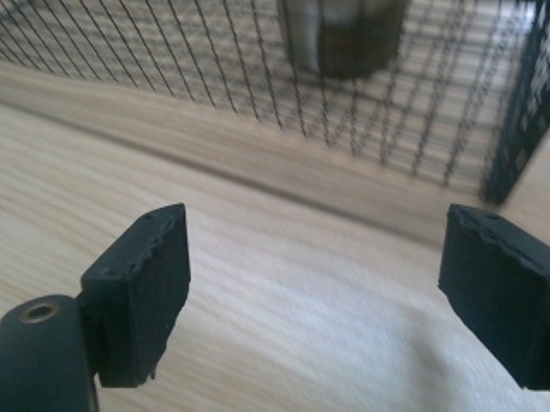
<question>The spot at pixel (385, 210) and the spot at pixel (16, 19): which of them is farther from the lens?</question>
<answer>the spot at pixel (16, 19)</answer>
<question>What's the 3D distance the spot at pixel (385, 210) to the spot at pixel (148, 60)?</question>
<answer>18.1 cm</answer>
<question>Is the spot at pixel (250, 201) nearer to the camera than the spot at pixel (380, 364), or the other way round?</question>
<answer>the spot at pixel (380, 364)</answer>
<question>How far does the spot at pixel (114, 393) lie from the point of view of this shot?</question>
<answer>12.3 cm</answer>
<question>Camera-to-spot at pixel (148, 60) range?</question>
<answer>24.0 cm</answer>
